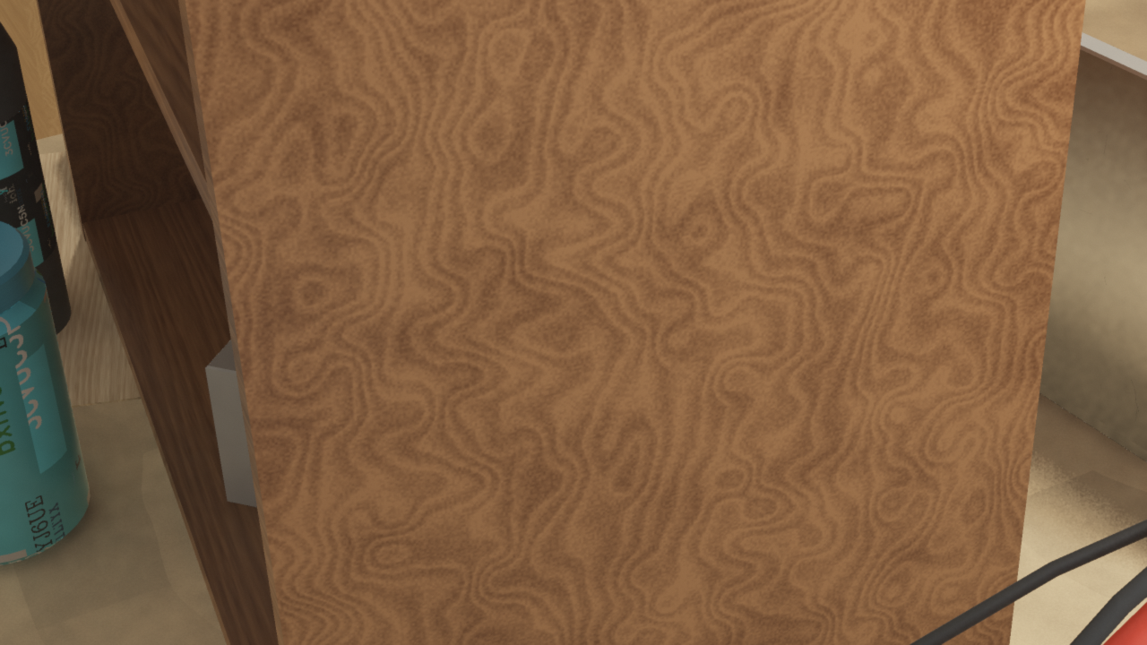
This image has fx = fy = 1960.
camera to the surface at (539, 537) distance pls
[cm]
about 56.6 cm

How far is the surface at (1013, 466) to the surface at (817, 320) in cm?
about 10.4 cm

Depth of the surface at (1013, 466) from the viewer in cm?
about 62.4 cm

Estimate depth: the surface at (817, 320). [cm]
about 56.2 cm

